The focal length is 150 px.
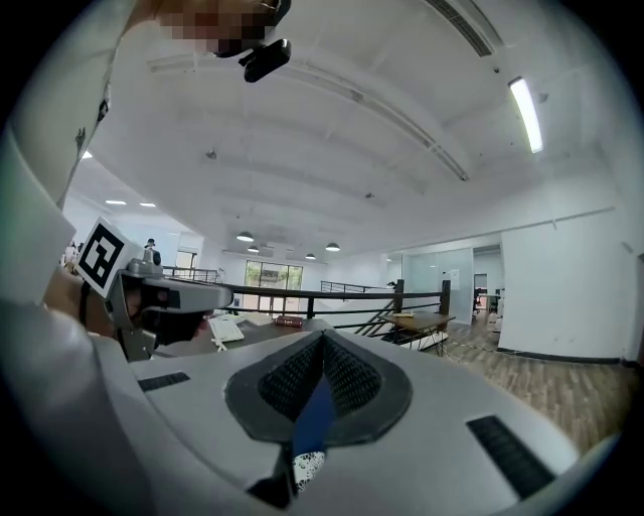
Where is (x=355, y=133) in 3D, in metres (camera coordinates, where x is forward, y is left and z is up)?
(2.238, -0.551, 2.190)

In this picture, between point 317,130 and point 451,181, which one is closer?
point 317,130

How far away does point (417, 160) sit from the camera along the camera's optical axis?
8.392 ft

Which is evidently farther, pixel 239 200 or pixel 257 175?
pixel 239 200

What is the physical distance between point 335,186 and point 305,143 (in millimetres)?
1623

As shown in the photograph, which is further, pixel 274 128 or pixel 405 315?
pixel 274 128

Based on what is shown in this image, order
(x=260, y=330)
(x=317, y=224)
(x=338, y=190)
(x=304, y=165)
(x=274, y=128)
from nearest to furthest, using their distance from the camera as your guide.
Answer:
(x=260, y=330), (x=274, y=128), (x=304, y=165), (x=338, y=190), (x=317, y=224)

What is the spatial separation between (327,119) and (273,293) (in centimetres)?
275.2

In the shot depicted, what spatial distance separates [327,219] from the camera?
577.7 centimetres

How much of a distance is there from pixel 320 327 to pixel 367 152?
3193mm

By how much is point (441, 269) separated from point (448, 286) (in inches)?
89.30

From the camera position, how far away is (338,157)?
290.1 centimetres

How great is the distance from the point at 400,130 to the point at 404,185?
1.688 m

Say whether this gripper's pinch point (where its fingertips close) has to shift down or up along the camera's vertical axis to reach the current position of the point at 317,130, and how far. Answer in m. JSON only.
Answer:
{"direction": "up", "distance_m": 2.301}

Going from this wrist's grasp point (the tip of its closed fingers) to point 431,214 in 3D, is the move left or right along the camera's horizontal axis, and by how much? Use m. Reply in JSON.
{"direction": "right", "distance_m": 2.718}

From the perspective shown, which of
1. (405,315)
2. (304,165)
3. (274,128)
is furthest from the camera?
(304,165)

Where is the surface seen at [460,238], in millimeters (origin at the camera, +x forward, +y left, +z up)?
(2625, -2931, 397)

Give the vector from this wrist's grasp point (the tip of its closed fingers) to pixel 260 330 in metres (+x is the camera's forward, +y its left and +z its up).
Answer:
(0.908, 0.473, -0.492)

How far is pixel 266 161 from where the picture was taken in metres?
3.104

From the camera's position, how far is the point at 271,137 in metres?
2.408

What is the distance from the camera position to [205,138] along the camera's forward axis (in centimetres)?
217.4

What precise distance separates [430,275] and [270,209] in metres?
6.351

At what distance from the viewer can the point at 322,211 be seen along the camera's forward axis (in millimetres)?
5422

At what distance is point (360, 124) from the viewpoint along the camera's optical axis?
2021mm

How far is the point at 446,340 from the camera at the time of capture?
2498mm

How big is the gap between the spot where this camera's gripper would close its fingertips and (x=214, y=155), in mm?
3120

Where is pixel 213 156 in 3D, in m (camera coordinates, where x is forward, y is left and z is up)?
(1.931, 1.856, 1.674)
